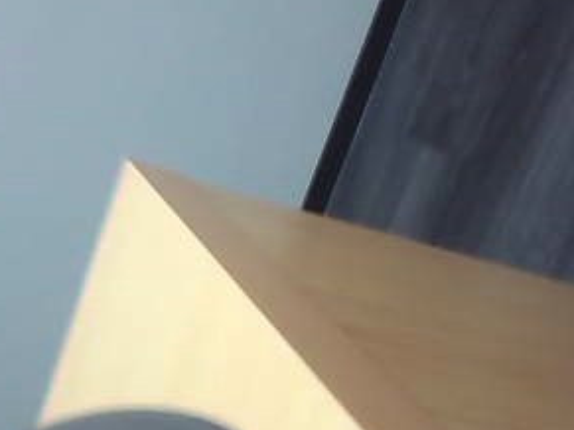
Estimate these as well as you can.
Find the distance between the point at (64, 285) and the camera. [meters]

1.583 m, roughly.

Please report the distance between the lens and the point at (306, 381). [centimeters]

It's about 29.1 cm away.

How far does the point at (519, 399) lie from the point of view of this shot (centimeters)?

Somewhere near 35.0 cm.

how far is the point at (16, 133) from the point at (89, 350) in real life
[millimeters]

Best guess: 1056 mm.

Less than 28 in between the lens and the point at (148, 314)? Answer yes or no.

Yes

